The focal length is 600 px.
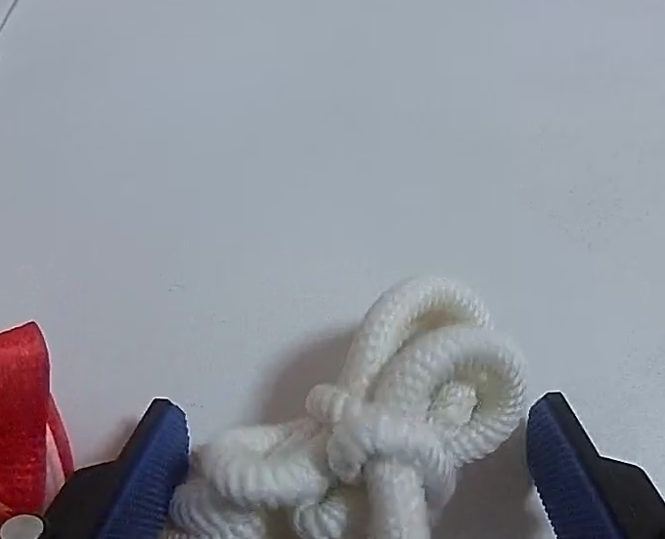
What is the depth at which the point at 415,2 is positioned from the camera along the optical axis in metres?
0.208

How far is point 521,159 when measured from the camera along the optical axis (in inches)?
6.53

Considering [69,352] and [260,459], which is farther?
[69,352]

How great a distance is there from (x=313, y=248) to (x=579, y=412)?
78 millimetres

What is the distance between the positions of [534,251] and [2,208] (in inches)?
6.37

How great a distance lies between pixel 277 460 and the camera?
0.304 ft

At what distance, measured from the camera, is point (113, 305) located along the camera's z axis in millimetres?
152

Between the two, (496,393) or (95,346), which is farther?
(95,346)

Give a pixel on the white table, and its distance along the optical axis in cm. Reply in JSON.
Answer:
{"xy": [356, 142], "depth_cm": 17.3}

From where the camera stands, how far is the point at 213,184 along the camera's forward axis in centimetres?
17.0

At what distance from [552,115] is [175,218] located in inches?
4.62

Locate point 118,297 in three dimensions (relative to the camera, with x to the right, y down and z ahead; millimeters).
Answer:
(-57, 7, 153)

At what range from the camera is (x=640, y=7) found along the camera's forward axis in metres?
0.203

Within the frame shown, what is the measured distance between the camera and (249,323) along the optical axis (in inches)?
5.76

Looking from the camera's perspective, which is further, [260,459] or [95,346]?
[95,346]

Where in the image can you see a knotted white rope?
(384, 435)

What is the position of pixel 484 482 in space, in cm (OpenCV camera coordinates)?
(3.2, 4.6, 12.0)

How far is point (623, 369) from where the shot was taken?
132 millimetres

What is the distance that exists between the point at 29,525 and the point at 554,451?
0.081 m
